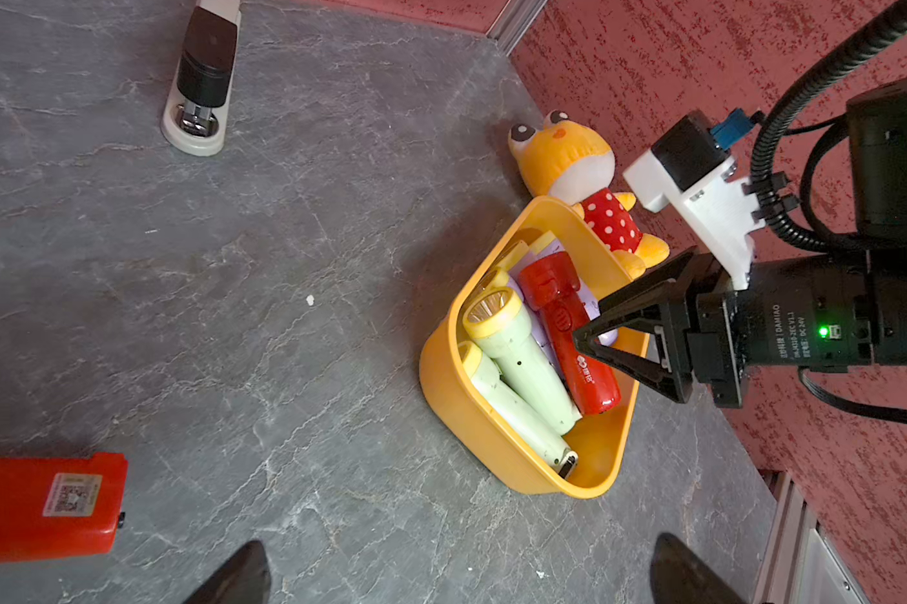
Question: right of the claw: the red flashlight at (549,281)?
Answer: yes

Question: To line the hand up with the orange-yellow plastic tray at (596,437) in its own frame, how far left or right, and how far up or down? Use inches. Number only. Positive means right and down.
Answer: [4.2, 5.9]

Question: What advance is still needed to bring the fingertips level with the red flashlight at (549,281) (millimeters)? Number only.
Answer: 253

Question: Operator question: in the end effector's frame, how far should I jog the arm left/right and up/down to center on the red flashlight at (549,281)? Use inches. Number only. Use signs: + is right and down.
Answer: [2.8, 1.8]

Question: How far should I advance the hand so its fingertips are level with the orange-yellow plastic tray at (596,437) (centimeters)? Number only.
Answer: 20.2

